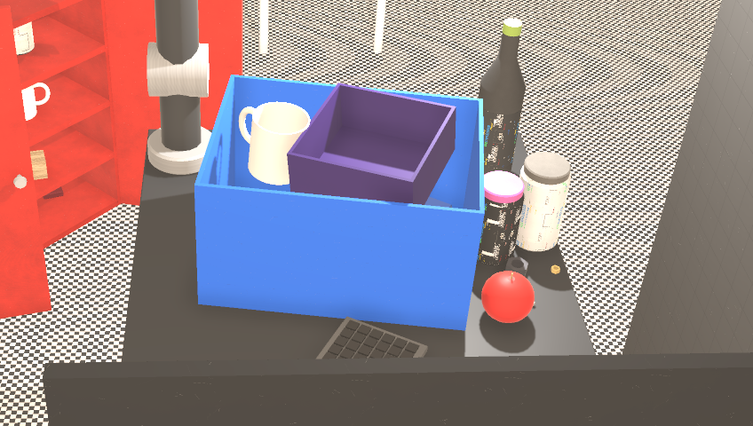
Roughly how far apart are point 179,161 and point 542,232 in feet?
2.036

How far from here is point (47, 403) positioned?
1048 millimetres

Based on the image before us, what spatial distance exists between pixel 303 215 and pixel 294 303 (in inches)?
6.52

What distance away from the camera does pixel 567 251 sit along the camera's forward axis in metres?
3.040

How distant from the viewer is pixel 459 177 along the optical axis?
1.888m

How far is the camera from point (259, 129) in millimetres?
1653

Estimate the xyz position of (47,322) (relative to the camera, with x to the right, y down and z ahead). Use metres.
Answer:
(-0.774, 0.258, 2.688)

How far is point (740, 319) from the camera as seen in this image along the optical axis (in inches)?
76.50

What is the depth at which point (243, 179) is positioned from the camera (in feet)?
6.305

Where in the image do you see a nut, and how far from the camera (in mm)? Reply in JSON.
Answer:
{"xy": [517, 265], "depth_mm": 1819}

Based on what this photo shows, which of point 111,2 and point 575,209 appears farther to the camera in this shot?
point 575,209

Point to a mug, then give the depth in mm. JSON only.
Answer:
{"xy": [271, 144], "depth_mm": 1657}

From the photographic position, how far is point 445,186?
1.902m

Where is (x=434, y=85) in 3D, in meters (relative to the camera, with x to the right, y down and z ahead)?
(0.187, -0.409, 3.669)

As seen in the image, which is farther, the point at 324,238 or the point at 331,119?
the point at 331,119

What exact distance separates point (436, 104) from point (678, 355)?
0.696 meters

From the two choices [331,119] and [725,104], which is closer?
[331,119]

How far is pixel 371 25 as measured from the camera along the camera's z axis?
155.89 inches

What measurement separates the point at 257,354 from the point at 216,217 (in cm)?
20.4
